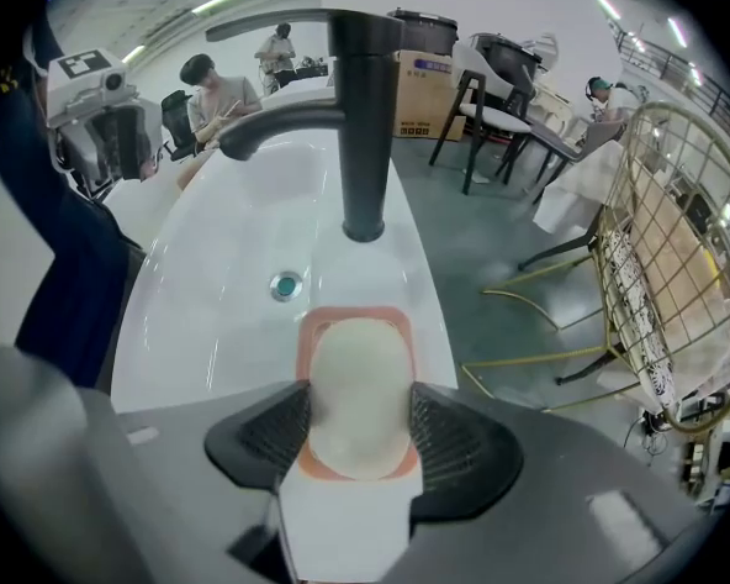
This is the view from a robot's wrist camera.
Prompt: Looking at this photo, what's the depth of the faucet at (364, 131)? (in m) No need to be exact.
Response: About 0.10 meters.

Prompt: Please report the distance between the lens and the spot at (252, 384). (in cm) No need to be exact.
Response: 23 centimeters from the camera.

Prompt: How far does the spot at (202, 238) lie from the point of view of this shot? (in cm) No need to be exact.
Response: Its depth is about 26 centimeters.

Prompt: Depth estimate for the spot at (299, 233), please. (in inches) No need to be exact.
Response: Around 14 inches.

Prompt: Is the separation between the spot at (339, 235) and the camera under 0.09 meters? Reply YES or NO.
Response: NO

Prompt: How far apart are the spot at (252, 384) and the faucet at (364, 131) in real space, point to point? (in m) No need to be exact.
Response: I get 0.33 meters.

